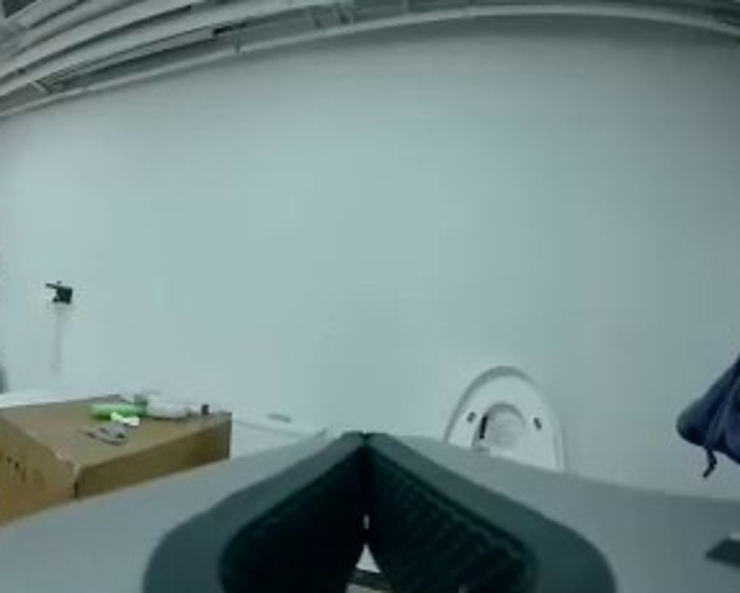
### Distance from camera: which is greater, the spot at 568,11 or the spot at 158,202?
the spot at 158,202

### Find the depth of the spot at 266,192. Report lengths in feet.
5.6ft

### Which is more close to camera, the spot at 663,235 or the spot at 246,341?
the spot at 663,235

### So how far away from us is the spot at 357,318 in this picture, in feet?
5.1ft

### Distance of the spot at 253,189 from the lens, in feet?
5.7ft

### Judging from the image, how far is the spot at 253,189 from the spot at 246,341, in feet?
2.3ft

